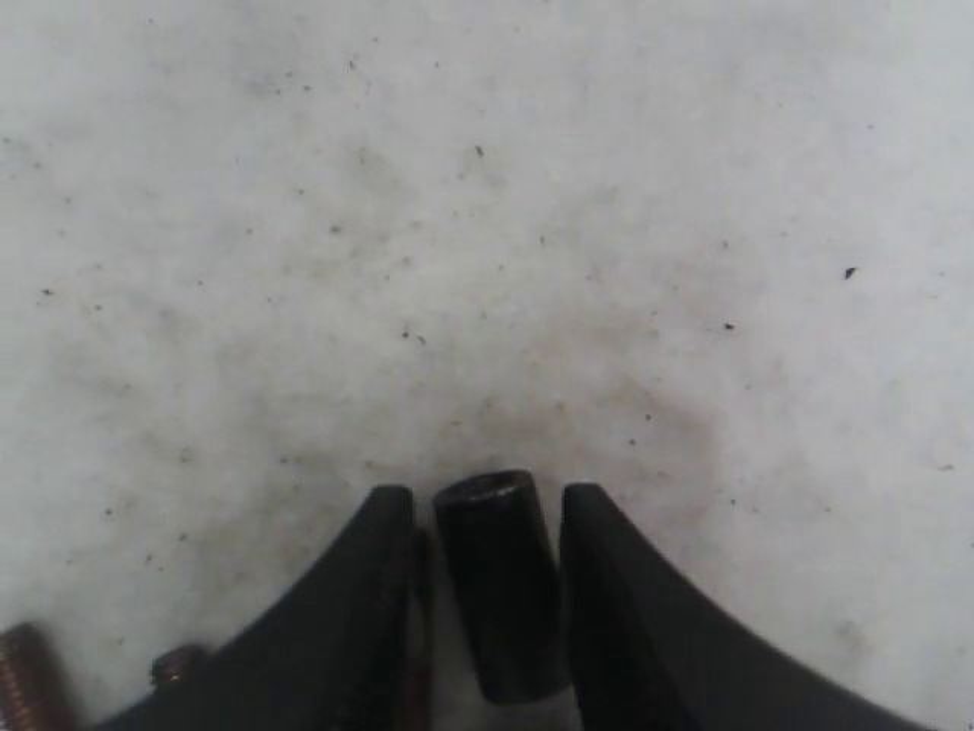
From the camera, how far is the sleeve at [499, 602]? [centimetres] Measured from the camera, the sleeve at [499, 602] is 11.5 centimetres away.
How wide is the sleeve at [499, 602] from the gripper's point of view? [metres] The breadth of the sleeve at [499, 602] is about 0.016 metres.
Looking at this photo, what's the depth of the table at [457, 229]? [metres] The table at [457, 229] lies at roughly 0.130 metres from the camera.
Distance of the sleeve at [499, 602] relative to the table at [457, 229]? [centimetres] The Euclidean distance from the table at [457, 229] to the sleeve at [499, 602] measures 6.2 centimetres.
